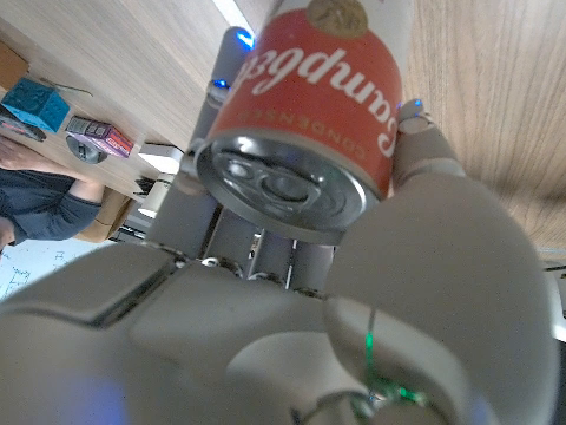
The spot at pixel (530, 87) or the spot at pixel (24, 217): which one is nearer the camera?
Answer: the spot at pixel (530, 87)
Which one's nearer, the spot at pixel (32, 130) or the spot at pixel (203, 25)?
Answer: the spot at pixel (203, 25)
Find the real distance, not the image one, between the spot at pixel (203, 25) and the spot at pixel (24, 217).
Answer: 130.3 centimetres
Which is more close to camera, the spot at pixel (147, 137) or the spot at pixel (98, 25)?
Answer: the spot at pixel (98, 25)
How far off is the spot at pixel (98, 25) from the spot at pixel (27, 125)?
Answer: 56.3 centimetres
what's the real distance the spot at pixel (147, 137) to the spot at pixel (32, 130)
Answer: 33.6 centimetres
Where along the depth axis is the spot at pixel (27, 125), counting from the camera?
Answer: 68.0 centimetres
